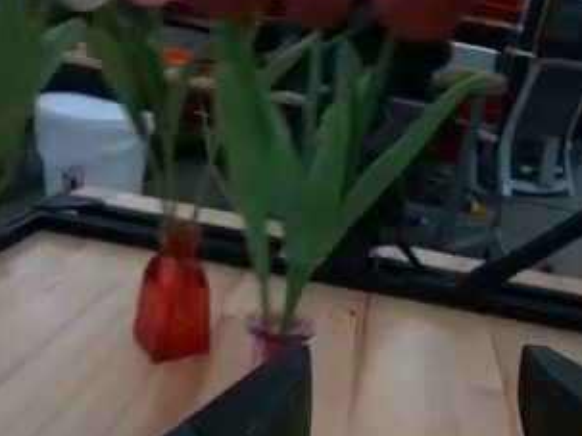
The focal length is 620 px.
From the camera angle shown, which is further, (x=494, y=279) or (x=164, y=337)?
(x=494, y=279)

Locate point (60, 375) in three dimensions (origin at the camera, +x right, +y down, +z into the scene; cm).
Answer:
(-17.7, 12.3, 49.7)

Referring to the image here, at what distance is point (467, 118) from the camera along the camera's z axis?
289.1 cm

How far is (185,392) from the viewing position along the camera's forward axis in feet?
1.62

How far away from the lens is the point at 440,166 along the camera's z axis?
336.8cm

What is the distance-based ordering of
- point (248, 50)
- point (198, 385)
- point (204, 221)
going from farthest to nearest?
point (204, 221) > point (198, 385) > point (248, 50)

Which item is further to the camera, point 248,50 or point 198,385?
point 198,385

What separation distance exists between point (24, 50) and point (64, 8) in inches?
1.06

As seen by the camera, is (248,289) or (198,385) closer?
(198,385)

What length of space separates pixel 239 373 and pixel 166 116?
0.23 meters

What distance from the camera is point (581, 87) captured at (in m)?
2.93

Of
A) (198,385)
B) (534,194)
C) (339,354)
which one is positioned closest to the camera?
(198,385)

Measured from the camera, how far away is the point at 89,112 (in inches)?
99.95

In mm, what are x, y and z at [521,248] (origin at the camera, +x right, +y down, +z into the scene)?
(262, 34, 680)

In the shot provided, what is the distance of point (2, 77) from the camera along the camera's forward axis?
20.9 cm

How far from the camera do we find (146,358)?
53.5 centimetres

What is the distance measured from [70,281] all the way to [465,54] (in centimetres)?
235.9

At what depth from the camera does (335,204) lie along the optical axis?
269 mm

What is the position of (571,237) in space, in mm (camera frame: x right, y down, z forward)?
(310, 20, 656)

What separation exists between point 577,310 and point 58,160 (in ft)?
7.28

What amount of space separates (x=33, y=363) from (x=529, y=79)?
2823mm

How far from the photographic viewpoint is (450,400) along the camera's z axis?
522mm

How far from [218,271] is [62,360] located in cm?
23.6
